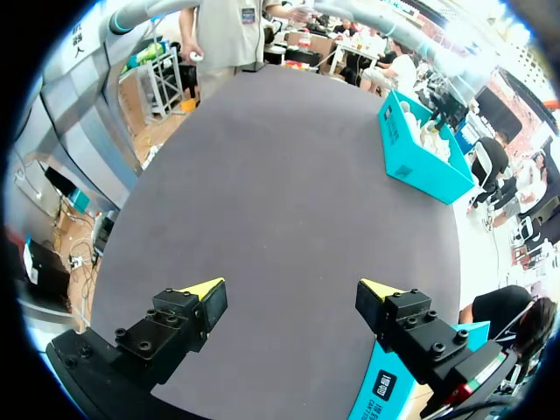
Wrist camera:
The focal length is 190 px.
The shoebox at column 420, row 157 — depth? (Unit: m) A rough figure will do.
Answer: 0.38 m
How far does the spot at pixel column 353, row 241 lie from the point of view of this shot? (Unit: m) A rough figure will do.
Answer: 0.37 m
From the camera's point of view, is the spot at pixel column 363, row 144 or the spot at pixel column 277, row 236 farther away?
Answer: the spot at pixel column 363, row 144
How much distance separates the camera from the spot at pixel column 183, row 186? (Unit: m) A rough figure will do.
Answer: 0.36 m
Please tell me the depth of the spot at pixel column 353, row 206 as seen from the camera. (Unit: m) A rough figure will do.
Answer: 0.41 m
